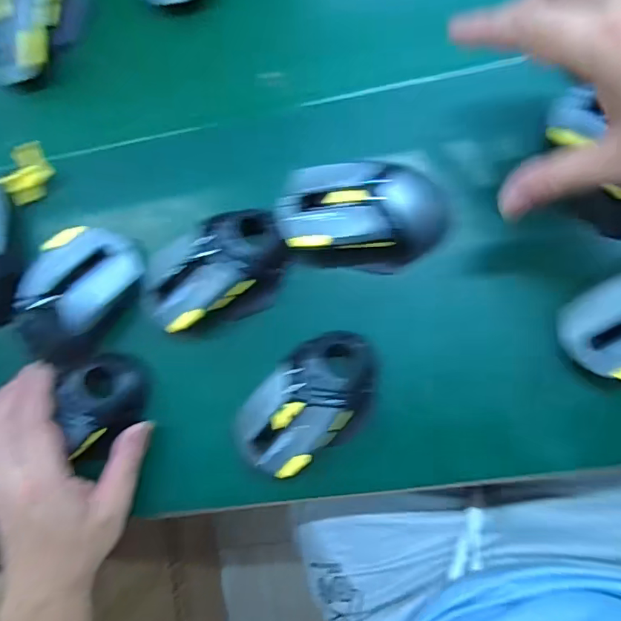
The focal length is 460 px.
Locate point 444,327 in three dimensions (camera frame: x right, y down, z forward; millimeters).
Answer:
(99, 13, 342)

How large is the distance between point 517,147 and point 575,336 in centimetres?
16.5

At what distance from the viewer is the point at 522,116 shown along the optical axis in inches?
14.46

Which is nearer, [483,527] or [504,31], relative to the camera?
[504,31]

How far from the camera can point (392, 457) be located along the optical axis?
0.337m

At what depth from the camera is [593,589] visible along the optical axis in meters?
0.362

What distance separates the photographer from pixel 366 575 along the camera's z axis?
0.435 metres

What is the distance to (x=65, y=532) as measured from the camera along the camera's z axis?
31.7cm

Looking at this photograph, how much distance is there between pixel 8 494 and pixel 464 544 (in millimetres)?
375

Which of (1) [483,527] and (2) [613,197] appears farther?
(1) [483,527]

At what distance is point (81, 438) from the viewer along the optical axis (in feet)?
1.111

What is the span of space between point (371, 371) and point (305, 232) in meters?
0.113

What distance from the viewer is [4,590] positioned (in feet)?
1.034

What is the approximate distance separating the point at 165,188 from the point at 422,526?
1.380 ft

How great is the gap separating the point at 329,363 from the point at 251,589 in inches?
37.58

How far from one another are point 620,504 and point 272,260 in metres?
0.381

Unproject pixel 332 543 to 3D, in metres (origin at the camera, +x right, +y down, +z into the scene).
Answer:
(0.022, 0.230, 0.441)

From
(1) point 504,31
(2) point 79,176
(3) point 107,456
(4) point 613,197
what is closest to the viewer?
(1) point 504,31

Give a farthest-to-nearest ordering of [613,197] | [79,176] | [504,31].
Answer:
[79,176] > [613,197] > [504,31]

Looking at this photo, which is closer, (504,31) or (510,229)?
(504,31)

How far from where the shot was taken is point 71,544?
319 mm

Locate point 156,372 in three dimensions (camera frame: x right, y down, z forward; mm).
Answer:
(-121, 50, 366)

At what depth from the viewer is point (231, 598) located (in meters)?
1.026
